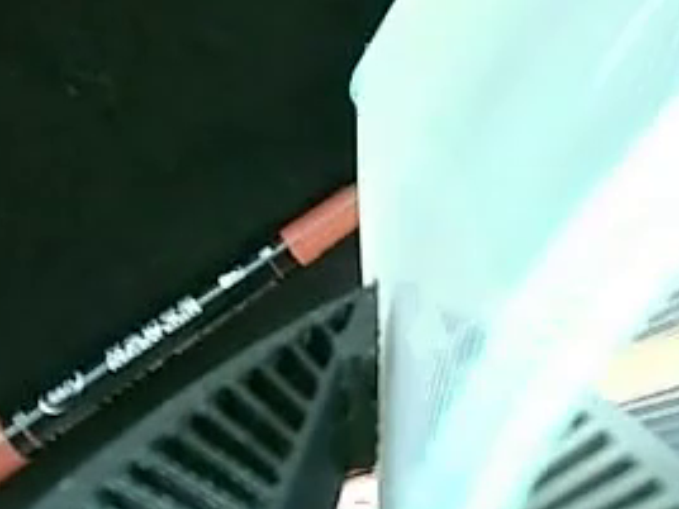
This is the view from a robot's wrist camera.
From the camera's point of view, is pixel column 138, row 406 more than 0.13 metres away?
yes
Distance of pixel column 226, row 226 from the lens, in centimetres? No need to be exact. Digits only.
27
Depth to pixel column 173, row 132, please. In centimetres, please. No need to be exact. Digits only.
26
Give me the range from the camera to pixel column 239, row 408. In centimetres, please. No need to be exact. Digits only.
11
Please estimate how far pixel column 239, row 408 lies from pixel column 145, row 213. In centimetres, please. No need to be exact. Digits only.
16
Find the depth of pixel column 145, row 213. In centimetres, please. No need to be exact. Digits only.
27
